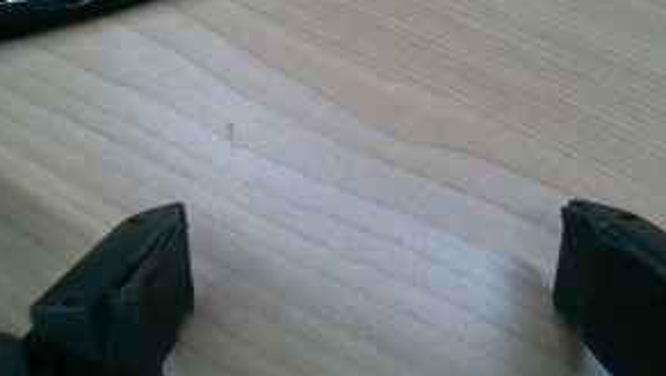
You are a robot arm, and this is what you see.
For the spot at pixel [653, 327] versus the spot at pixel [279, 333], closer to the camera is the spot at pixel [653, 327].
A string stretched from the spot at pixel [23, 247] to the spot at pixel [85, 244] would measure 1.3 cm.
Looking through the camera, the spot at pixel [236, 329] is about 10.2 cm away.
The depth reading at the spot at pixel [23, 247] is 10.9 cm.
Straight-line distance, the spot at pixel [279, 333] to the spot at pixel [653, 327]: 6.6 cm.
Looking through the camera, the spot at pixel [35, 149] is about 12.2 cm away.
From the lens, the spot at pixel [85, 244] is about 11.0 cm away.
